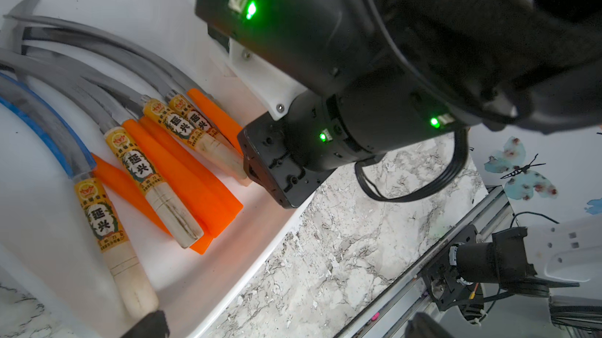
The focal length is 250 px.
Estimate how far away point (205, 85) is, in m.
0.327
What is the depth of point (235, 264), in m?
0.243
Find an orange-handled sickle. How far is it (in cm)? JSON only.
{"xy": [116, 179], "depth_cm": 24.2}
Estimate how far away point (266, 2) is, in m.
0.088
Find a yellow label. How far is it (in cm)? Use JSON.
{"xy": [106, 227], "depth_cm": 21.8}
